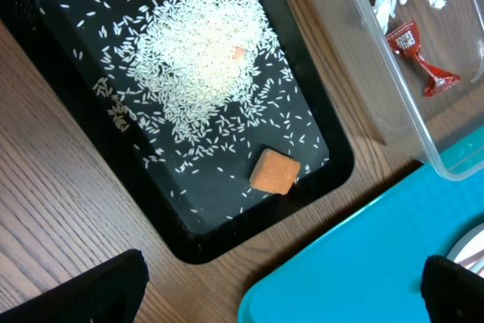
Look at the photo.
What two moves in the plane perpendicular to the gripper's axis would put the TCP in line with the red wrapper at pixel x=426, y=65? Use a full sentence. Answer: The gripper should go 14.2 centimeters to the right and 3.1 centimeters up.
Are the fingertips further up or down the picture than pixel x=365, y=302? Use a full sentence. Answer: In the picture, the fingertips appear further up.
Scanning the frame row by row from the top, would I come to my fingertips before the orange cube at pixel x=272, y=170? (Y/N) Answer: N.
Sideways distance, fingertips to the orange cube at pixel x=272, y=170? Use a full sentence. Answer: Laterally, the orange cube at pixel x=272, y=170 lies away from the gripper tips by 1.1 centimeters to the left.
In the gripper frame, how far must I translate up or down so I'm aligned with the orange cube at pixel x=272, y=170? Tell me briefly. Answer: Go 5.5 centimeters down.
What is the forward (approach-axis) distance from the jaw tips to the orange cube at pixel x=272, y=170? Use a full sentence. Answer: Along the gripper's pointing direction, the orange cube at pixel x=272, y=170 lies ahead of the fingertips by 17.1 centimeters.
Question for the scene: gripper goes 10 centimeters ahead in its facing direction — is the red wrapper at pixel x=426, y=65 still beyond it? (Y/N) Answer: Y
